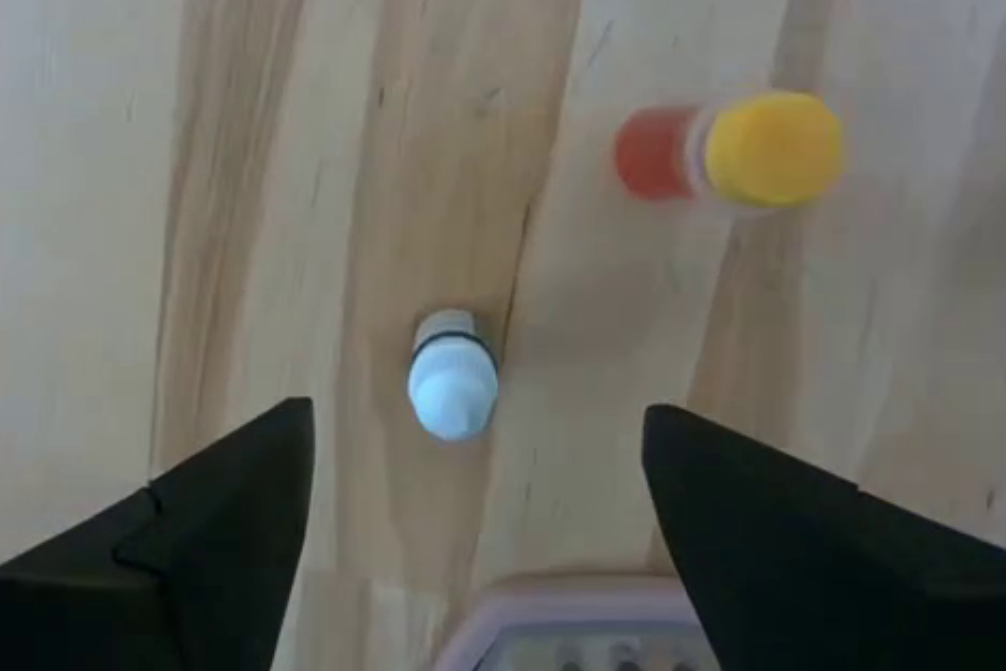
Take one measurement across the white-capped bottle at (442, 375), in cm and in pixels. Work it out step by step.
Actual size ~ 1.7 cm
Endpoints: (408, 375), (496, 375)
Size in pixels = 496 - 408 = 88 px
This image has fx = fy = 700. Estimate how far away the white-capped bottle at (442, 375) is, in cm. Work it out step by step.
Distance = focal length * actual size / size in pixels = 700 * 1.7 / 88 = 13.5 cm
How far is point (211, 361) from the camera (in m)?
0.172
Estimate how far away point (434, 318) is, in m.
0.163
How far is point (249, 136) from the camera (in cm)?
16.0
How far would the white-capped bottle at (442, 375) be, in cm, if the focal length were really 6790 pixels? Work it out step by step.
Distance = focal length * actual size / size in pixels = 6790 * 1.7 / 88 = 131.2 cm
